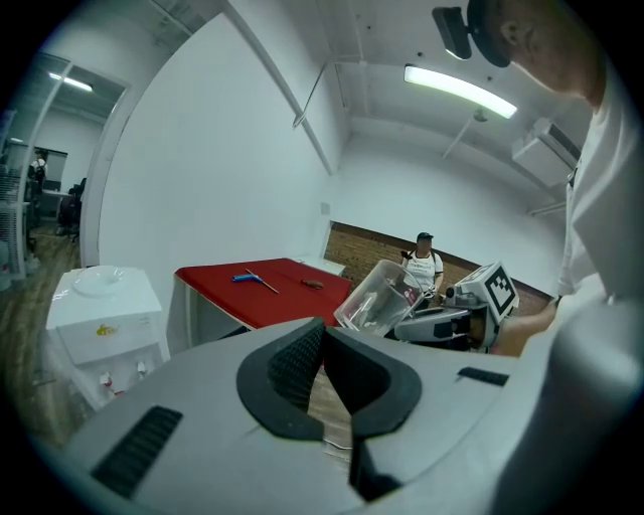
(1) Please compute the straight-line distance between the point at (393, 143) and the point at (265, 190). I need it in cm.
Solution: 249.1
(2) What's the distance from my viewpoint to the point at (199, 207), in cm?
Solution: 65.5
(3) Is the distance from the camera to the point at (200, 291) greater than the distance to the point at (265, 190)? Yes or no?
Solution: no
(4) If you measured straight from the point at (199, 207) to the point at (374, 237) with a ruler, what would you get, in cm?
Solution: 237.1
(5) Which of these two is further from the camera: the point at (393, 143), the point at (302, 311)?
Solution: point at (393, 143)
